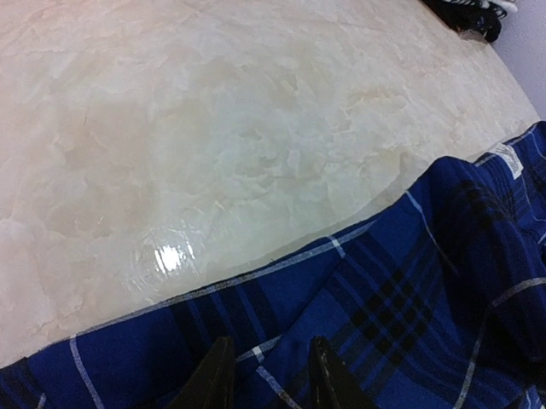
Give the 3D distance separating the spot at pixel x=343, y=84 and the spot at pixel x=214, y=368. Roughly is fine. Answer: 20 cm
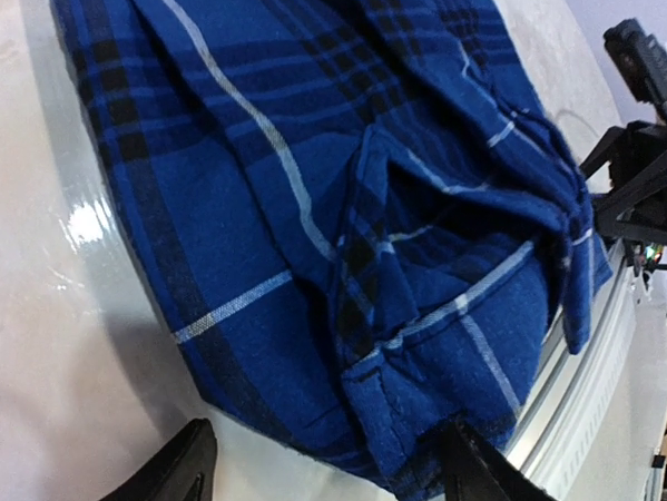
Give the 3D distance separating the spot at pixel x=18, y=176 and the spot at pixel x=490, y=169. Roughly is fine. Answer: 15 cm
